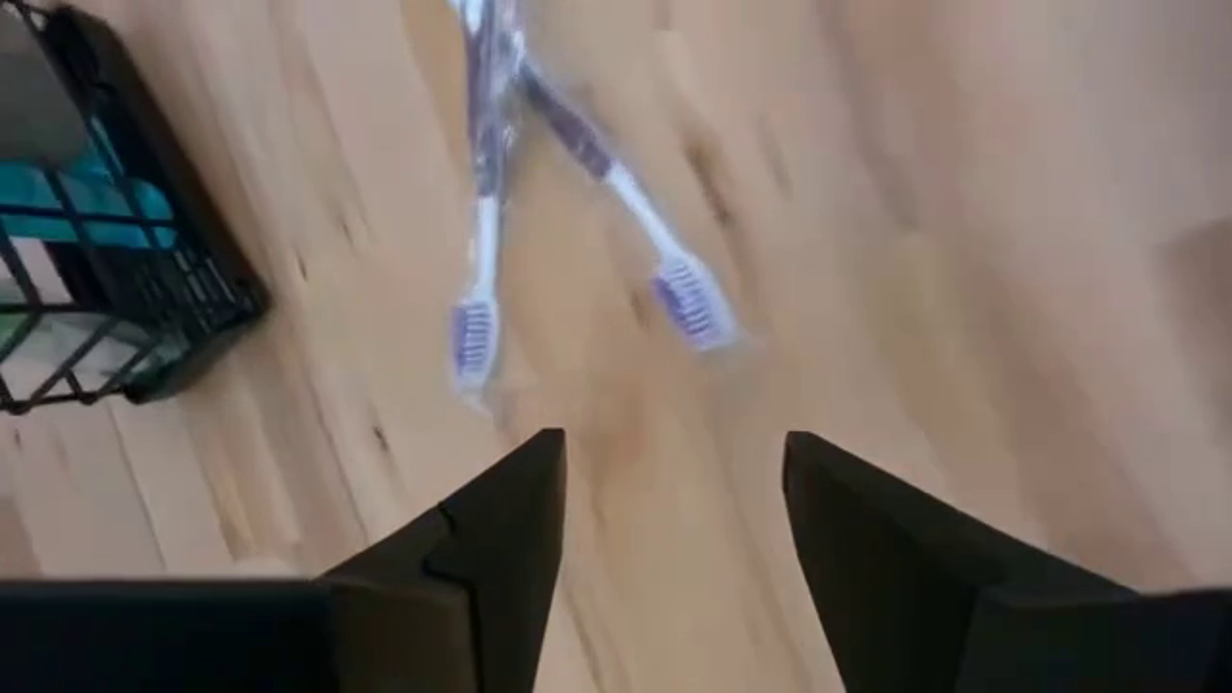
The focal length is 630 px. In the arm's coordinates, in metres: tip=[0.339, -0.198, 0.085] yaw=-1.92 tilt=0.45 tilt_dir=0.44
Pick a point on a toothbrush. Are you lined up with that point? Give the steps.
Toothbrush: pixel (476, 310)
Spot straight below the gripper: (745, 393)
Gap right in the picture: about -0.096 m
Gap up in the picture: about 0.026 m
Picture right, in the arm's axes = (cos(yaw), sin(yaw)) = (cos(-1.92), sin(-1.92)) = (-0.342, -0.940)
Picture up, in the arm's axes = (-sin(yaw), cos(yaw)) = (0.940, -0.342)
Move = gap right * picture right + gap up * picture up = -0.096 * (-0.342, -0.940) + 0.026 * (0.940, -0.342) = (0.057, 0.081) m
Goal = tip + move = (0.339, -0.198) + (0.057, 0.081) = (0.396, -0.117) m
Length of the move = sqrt(0.057^2 + 0.081^2) = 0.099 m
Lined up (within 0.02 m)? 0.099 >= 0.02, so no
